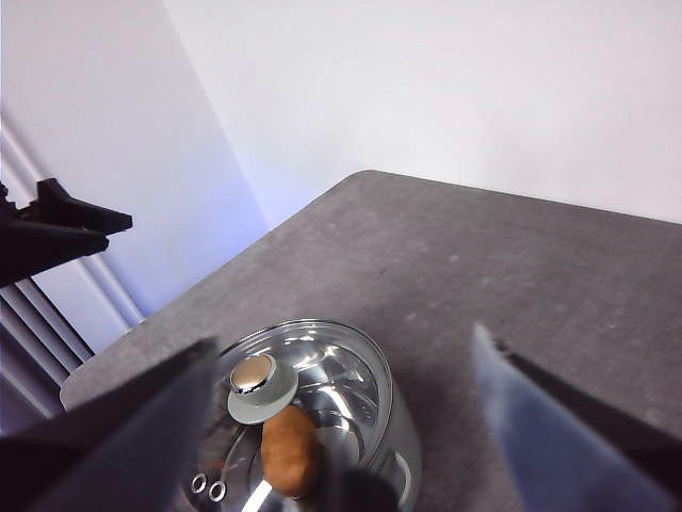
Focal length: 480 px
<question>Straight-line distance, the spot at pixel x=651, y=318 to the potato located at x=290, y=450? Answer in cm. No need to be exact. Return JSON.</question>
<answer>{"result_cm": 45}</answer>
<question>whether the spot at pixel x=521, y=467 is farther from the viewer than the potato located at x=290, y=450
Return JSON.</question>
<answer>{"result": false}</answer>
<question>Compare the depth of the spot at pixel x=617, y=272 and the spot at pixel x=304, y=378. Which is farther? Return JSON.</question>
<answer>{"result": "spot at pixel x=617, y=272"}</answer>
